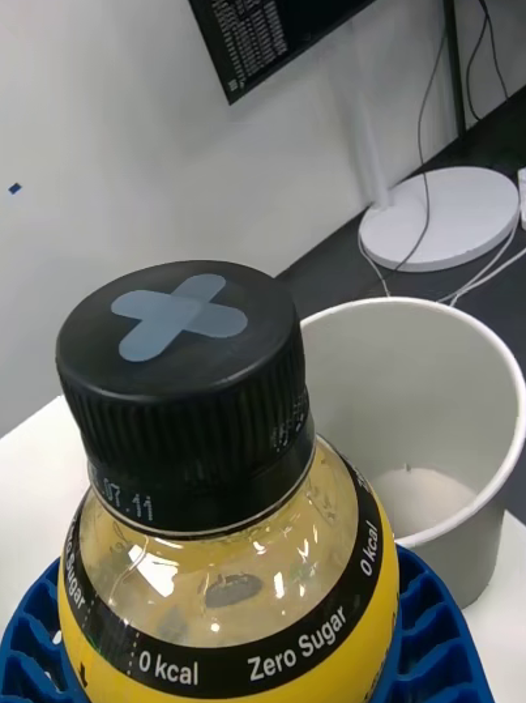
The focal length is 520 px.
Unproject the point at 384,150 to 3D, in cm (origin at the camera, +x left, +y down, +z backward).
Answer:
(-48.8, -80.6, -212.7)

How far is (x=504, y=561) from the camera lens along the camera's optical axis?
18.31 inches

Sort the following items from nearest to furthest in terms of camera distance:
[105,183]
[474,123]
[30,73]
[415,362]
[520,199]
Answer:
1. [415,362]
2. [30,73]
3. [105,183]
4. [520,199]
5. [474,123]

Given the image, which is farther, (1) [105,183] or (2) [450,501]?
(1) [105,183]

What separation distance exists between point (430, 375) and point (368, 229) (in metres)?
1.76

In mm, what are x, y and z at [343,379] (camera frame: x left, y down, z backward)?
(-74, 26, -472)

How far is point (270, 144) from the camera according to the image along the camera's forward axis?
180.9 centimetres

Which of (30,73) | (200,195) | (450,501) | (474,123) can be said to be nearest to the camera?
(450,501)

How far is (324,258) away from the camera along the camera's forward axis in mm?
2167

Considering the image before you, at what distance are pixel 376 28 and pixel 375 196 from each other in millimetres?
583

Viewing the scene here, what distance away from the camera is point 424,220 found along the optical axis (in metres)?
2.00

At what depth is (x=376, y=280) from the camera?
6.392ft

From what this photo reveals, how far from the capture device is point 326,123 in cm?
189.7

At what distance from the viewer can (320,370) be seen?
459 mm

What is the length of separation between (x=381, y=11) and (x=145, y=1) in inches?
33.77

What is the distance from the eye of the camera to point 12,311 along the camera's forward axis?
159.1cm

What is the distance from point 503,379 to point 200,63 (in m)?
1.54

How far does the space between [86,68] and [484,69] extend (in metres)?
1.66

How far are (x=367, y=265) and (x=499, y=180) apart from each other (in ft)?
1.92

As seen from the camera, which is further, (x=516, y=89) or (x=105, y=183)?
(x=516, y=89)

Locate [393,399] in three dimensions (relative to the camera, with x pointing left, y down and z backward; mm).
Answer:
(-123, 45, -488)

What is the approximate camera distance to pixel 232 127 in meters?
1.70

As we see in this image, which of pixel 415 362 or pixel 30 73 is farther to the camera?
pixel 30 73
